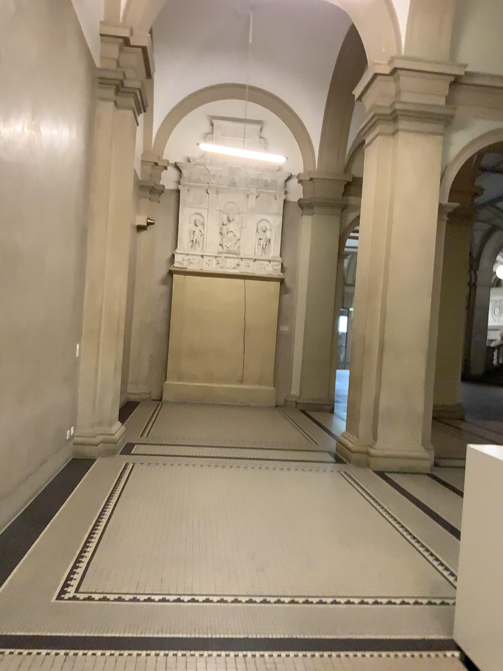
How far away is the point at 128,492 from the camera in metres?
4.78

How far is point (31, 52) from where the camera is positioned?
12.7 feet

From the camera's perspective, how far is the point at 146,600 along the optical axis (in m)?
3.01

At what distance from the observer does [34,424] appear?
4.41 meters

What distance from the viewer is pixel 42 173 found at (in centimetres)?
413

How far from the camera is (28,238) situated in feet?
12.9

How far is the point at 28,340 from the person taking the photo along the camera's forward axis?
13.5 ft

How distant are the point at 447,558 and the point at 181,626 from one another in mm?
2038

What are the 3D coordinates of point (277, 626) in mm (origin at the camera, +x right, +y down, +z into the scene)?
(127, 1480, 2828)

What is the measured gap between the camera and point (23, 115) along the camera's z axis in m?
3.71

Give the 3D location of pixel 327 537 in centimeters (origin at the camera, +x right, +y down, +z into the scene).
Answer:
(55, 149, 410)

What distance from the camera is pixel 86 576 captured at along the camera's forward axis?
3.22 m

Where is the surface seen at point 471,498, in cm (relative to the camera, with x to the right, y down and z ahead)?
(104, 78, 267)

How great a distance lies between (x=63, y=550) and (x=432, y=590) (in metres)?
2.30

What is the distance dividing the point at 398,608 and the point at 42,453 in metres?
3.09

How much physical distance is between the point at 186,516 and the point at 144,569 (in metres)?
0.97
